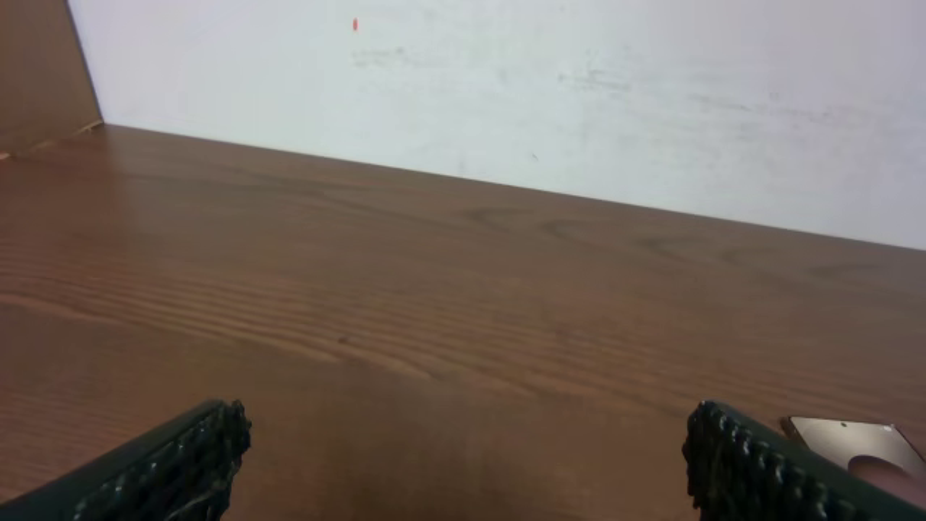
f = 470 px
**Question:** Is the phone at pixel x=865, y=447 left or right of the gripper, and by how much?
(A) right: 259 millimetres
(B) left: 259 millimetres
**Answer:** (A) right: 259 millimetres

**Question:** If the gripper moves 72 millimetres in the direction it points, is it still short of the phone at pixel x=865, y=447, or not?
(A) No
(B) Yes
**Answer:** (B) Yes

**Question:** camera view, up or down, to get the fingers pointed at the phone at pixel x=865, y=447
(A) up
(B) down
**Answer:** (B) down

